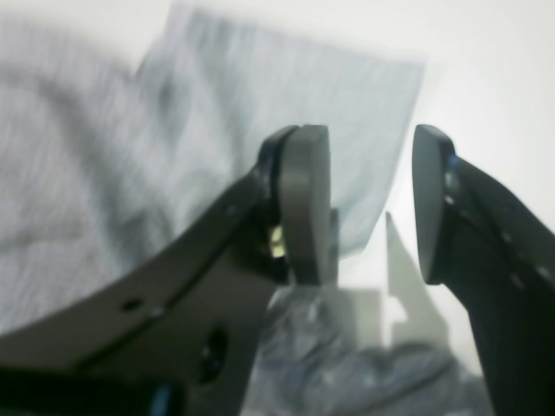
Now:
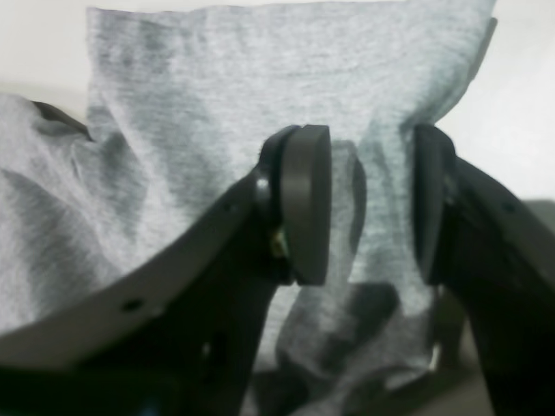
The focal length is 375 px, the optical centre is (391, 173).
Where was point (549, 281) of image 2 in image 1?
on the gripper
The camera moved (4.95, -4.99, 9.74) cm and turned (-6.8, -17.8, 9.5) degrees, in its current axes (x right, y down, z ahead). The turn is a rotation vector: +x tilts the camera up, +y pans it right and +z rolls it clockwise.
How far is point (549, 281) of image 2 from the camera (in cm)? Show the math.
Match in image 1: it moves with the camera, so can't triangulate
Depth ≈ 5.9 cm
